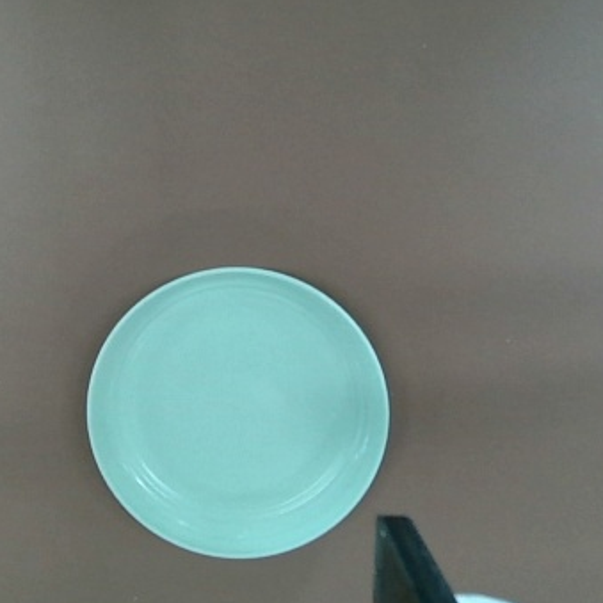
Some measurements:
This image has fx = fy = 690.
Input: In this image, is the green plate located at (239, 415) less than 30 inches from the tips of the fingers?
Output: yes
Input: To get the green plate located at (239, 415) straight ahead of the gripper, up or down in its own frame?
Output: down
